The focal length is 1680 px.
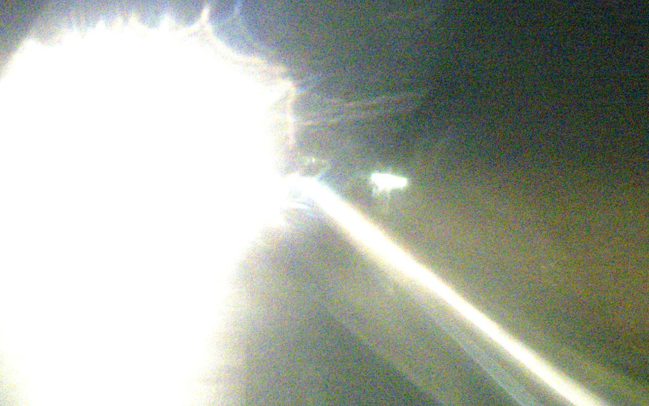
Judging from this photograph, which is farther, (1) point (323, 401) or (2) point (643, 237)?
(2) point (643, 237)

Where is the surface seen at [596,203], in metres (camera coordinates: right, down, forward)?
(3.76, 0.00, 23.34)

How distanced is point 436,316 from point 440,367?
3.50 metres

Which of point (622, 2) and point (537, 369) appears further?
point (622, 2)

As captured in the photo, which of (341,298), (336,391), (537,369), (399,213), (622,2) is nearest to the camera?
(336,391)

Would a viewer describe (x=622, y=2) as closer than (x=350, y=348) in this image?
No

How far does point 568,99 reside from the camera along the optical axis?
1554 inches

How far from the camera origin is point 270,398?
1056 centimetres

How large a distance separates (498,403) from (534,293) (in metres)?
7.85

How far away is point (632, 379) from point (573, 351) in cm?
146

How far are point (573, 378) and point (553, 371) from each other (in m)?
0.55

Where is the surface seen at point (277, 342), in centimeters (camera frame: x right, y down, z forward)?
(-39, 115, 1401)

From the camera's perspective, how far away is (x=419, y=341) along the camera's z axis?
555 inches

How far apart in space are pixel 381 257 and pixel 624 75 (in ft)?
27.1

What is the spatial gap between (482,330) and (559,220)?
10502mm

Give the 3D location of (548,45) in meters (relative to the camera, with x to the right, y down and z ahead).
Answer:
(5.36, -3.75, 40.29)

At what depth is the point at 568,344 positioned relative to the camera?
13355 millimetres

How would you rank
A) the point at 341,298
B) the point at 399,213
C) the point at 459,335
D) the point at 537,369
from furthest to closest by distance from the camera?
1. the point at 399,213
2. the point at 341,298
3. the point at 459,335
4. the point at 537,369

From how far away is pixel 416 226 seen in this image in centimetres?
3366

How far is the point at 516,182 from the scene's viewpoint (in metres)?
33.2

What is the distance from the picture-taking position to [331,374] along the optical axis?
473 inches

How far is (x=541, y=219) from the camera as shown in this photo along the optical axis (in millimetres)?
25490

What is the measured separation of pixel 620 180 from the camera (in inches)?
958
